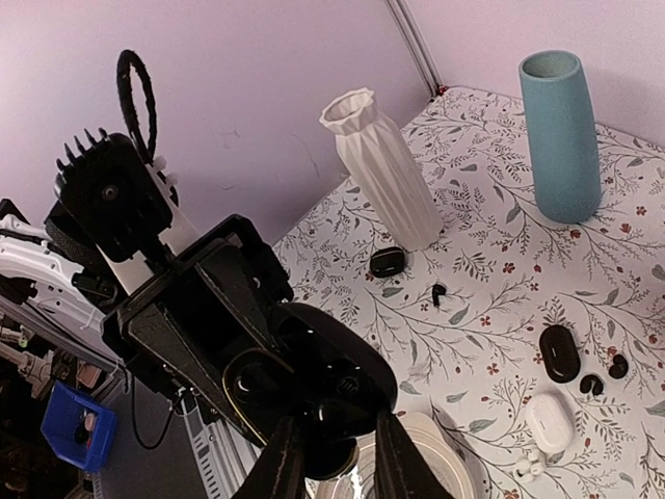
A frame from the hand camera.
- gripper move toward the white vase @ <372, 150>: Right 1.7 inches, then up 0.8 inches, then forward 13.2 inches.
- the tiny black earbud @ <592, 384> left/right of gripper: Right.
- the tiny black earbud @ <592, 384> forward offset from the gripper tips along the approach axis: 5.2 inches.
